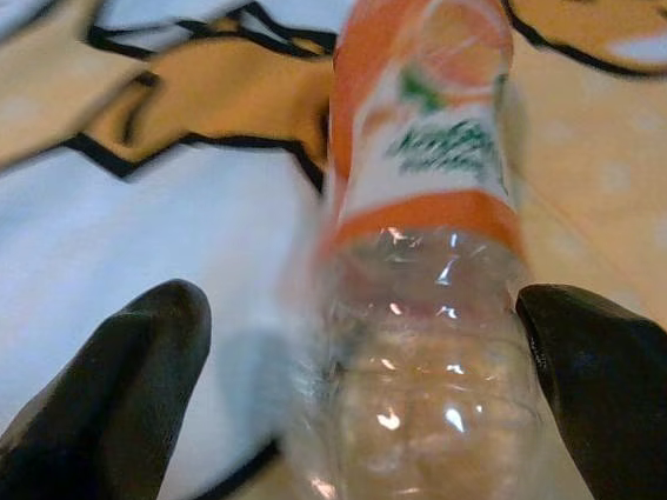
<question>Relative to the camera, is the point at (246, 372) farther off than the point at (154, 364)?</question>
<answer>yes</answer>
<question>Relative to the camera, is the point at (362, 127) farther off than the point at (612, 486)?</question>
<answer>yes</answer>
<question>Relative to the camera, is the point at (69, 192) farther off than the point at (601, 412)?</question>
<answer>yes</answer>
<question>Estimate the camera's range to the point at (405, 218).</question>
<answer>Estimated at 10.6 cm.</answer>
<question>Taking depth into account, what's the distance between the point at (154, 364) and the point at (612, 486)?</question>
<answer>7.5 cm or so.</answer>
